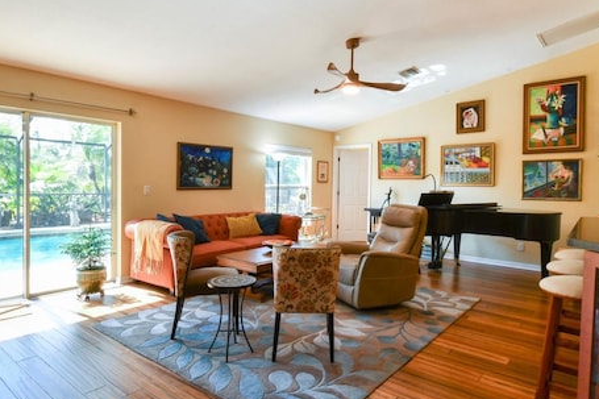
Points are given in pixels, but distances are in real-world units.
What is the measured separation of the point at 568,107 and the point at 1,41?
22.3 feet

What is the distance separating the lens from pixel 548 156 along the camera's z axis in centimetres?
510

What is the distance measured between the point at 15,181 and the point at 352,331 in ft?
12.7

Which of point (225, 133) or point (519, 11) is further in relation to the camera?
point (225, 133)

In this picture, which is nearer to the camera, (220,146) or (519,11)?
(519,11)

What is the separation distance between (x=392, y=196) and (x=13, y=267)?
585cm

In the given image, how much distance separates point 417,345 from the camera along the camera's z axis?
2.81 m

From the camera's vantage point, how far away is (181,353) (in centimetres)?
271

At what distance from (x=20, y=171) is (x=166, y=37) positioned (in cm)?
223

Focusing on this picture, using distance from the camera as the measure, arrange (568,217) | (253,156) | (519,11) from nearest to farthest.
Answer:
(519,11) → (568,217) → (253,156)

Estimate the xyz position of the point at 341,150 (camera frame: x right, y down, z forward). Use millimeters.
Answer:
(978, -1116, 7853)

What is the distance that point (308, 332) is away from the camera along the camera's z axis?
3.05 metres

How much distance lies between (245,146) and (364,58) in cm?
271

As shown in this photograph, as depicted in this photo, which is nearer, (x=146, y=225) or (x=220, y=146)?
(x=146, y=225)

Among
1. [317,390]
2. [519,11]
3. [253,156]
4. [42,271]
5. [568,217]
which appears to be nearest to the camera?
[317,390]

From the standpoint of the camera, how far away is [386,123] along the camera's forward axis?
274 inches

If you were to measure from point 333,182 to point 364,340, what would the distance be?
526 cm

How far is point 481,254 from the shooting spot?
227 inches

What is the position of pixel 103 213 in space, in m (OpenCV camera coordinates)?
(-2.51, 0.18, 4.59)

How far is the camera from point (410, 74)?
501 centimetres

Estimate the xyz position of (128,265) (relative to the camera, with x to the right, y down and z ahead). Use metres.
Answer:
(-2.23, 0.86, 4.67)

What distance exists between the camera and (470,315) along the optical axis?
3464 mm

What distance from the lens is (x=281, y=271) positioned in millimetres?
2561
